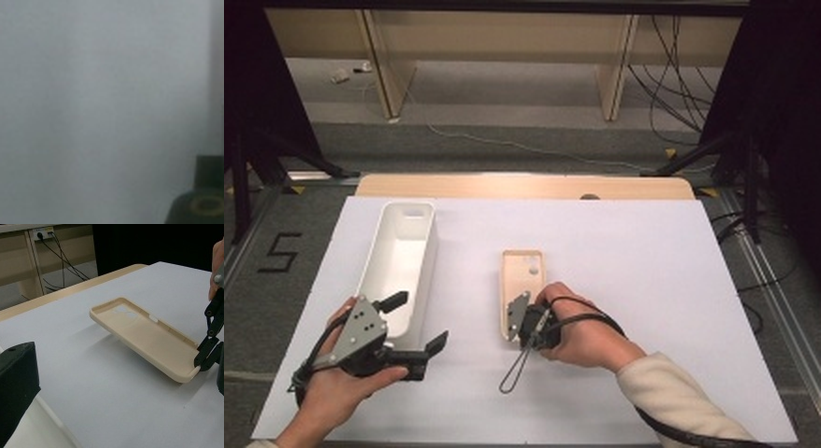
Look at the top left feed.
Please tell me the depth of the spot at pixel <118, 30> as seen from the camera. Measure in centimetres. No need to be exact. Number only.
12
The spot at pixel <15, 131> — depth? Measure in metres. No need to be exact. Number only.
0.12
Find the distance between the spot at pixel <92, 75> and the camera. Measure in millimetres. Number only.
121
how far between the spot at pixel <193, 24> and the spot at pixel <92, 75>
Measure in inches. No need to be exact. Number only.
1
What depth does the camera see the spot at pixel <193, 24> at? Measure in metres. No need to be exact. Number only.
0.12
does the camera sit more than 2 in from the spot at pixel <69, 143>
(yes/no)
Yes
